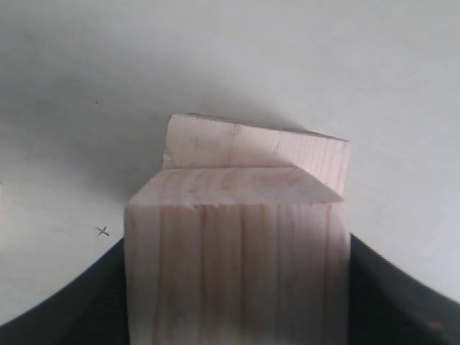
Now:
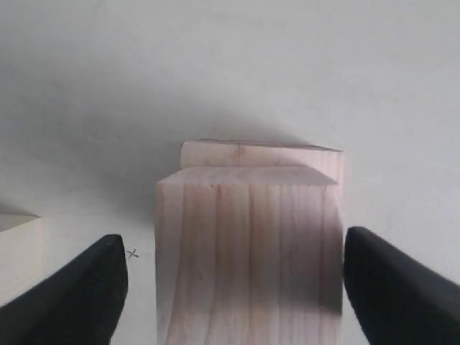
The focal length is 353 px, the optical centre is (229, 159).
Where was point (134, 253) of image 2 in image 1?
[104, 231]
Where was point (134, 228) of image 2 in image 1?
[106, 204]
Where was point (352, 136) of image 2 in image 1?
[352, 126]
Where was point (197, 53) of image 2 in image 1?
[192, 16]
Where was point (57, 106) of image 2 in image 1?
[28, 60]
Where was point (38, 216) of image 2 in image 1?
out of view
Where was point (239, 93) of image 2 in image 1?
[235, 66]
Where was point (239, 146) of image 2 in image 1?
[235, 126]
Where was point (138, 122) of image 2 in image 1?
[119, 88]
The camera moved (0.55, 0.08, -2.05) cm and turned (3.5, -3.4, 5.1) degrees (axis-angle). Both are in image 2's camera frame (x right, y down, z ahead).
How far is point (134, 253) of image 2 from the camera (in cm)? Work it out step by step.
Same point in image 1: (104, 231)
Lens distortion: small
Corrected for the turn = (104, 231) rotated by (-3.5, 3.4, -5.1) degrees = (133, 262)
Shift in y = 262 - 253 = 9 px, too small to triangulate
Depth by eye ~ 25.9 cm
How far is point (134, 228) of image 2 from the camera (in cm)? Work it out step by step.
Same point in image 1: (106, 204)
Lens distortion: small
Corrected for the turn = (106, 204) rotated by (-3.5, 3.4, -5.1) degrees = (133, 235)
Shift in y = 235 - 228 = 7 px, too small to triangulate
Depth by eye ~ 25.8 cm
